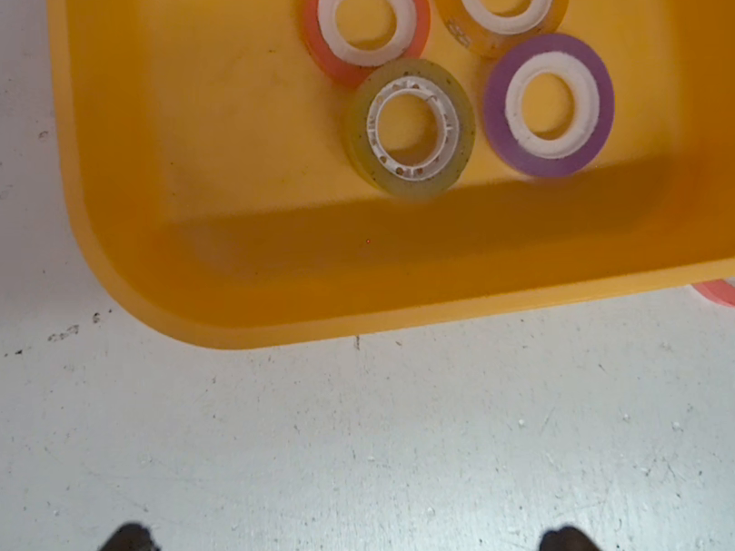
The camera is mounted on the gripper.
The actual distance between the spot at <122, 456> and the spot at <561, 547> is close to 7.4 inches.
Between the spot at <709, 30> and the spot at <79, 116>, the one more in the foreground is the spot at <79, 116>.
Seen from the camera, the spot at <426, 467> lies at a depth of 9.8 inches.
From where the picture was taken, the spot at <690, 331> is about 10.3 inches away.
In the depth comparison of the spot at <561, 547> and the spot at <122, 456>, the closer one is the spot at <561, 547>.
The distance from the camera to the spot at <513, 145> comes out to 9.6 inches.
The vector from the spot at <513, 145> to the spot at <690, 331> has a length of 4.1 inches.
